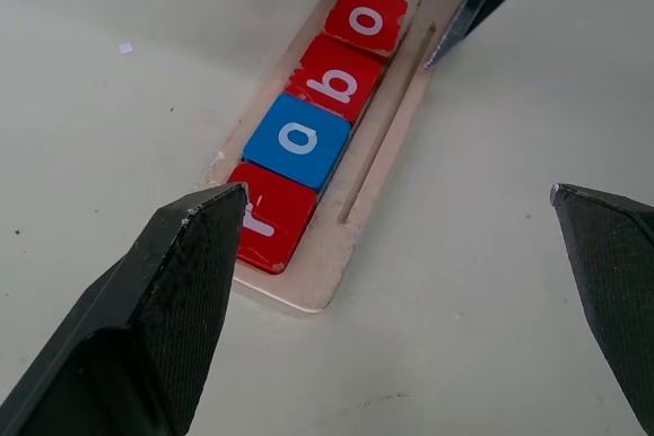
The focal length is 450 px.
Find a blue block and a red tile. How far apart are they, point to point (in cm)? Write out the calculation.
Blue block: at (298, 139), depth ≈ 16.5 cm
Red tile: at (281, 205), depth ≈ 15.5 cm
Gap in the image plane ≈ 2.4 cm
Depth gap = 16.5 - 15.5 = 1.0 cm
Distance = √(gap in the image plane² + depth gap²) = √(2.4² + 1.0²) = 2.6 cm
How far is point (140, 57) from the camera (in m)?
0.185
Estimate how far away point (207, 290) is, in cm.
7.8
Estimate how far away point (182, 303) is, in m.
0.069
